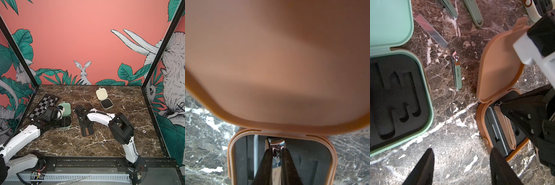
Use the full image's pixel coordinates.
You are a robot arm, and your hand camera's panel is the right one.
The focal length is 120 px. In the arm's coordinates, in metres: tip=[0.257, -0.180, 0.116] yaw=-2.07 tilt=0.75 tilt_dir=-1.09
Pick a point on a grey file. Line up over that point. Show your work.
Grey file: pixel (497, 133)
Spot straight below the gripper: (429, 129)
Error right in the picture ~ 0.117 m
Error up in the picture ~ -0.016 m
Picture right, in the arm's axes = (cos(yaw), sin(yaw)) = (cos(-2.07), sin(-2.07)) = (-0.479, -0.878)
Picture up, in the arm's axes = (-sin(yaw), cos(yaw)) = (0.878, -0.479)
Move = error right * picture right + error up * picture up = 0.117 * (-0.479, -0.878) + (-0.016) * (0.878, -0.479) = (-0.070, -0.095) m
Goal = tip + move = (0.257, -0.180) + (-0.070, -0.095) = (0.187, -0.275) m
Length of the move = sqrt((-0.070)**2 + (-0.095)**2) = 0.118 m
Lined up already (within 0.02 m)? 0.118 >= 0.02, so no
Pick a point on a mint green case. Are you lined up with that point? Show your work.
Mint green case: pixel (373, 106)
Spot straight below the gripper: (429, 129)
Error right in the picture ~ -0.071 m
Error up in the picture ~ 0.032 m
Picture right, in the arm's axes = (cos(yaw), sin(yaw)) = (cos(-2.07), sin(-2.07)) = (-0.479, -0.878)
Picture up, in the arm's axes = (-sin(yaw), cos(yaw)) = (0.878, -0.479)
Move = error right * picture right + error up * picture up = -0.071 * (-0.479, -0.878) + 0.032 * (0.878, -0.479) = (0.062, 0.047) m
Goal = tip + move = (0.257, -0.180) + (0.062, 0.047) = (0.319, -0.133) m
Length of the move = sqrt(0.062**2 + 0.047**2) = 0.078 m
Lined up (within 0.02 m)? 0.078 >= 0.02, so no
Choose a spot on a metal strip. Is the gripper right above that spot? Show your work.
Metal strip: pixel (430, 28)
Spot straight below the gripper: (429, 129)
Error right in the picture ~ -0.003 m
Error up in the picture ~ 0.146 m
Picture right, in the arm's axes = (cos(yaw), sin(yaw)) = (cos(-2.07), sin(-2.07)) = (-0.479, -0.878)
Picture up, in the arm's axes = (-sin(yaw), cos(yaw)) = (0.878, -0.479)
Move = error right * picture right + error up * picture up = -0.003 * (-0.479, -0.878) + 0.146 * (0.878, -0.479) = (0.130, -0.067) m
Goal = tip + move = (0.257, -0.180) + (0.130, -0.067) = (0.387, -0.247) m
Length of the move = sqrt(0.130**2 + (-0.067)**2) = 0.146 m
Lined up (within 0.02 m)? 0.146 >= 0.02, so no
